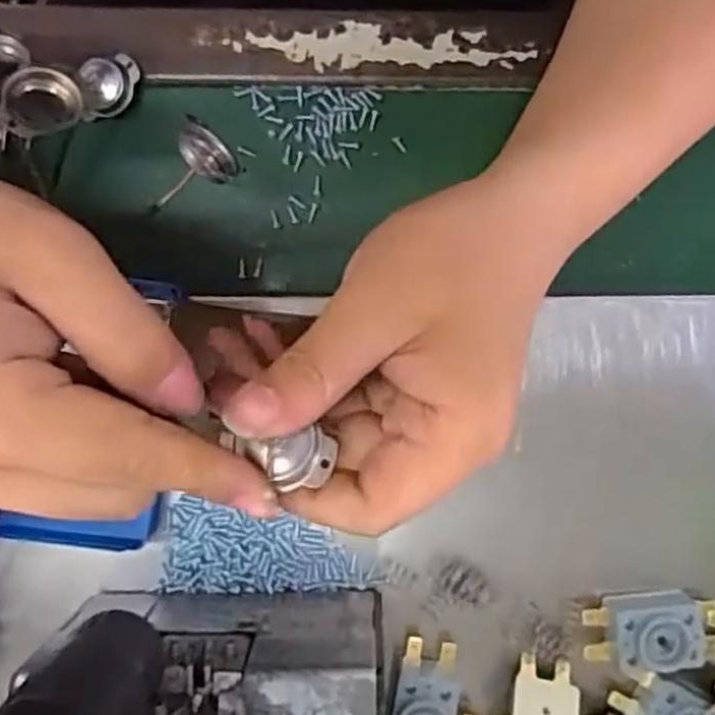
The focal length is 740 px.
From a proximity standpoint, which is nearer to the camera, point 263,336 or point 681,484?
point 263,336

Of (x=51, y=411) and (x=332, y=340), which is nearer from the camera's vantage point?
(x=51, y=411)

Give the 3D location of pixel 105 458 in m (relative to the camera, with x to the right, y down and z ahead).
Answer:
(-0.064, 0.025, 0.193)

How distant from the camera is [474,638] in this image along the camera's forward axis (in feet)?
1.11

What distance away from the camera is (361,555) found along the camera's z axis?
33.7 centimetres

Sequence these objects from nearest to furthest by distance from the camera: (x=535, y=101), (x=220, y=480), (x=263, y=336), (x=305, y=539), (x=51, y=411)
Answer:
(x=51, y=411), (x=220, y=480), (x=263, y=336), (x=535, y=101), (x=305, y=539)

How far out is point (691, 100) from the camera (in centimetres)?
27.2

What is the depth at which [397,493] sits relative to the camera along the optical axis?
217mm

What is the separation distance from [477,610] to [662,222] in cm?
20.1

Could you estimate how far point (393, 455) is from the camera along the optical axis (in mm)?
221

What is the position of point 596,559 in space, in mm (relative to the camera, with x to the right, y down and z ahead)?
(107, 89, 338)

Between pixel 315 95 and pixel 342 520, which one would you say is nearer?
pixel 342 520

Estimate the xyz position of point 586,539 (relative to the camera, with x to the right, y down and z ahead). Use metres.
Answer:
(0.103, 0.081, 0.338)

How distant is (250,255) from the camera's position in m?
0.35

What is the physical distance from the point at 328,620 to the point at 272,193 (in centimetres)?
19.0

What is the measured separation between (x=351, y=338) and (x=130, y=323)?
6.2cm

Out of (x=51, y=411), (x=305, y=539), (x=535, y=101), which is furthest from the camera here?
(x=305, y=539)

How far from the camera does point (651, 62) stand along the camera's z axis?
271 millimetres

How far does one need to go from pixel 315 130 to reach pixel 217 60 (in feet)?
0.19

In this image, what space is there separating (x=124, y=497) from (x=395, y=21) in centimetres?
25.7

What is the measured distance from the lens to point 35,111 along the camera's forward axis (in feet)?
0.90

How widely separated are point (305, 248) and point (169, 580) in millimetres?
159

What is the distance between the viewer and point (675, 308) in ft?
1.08
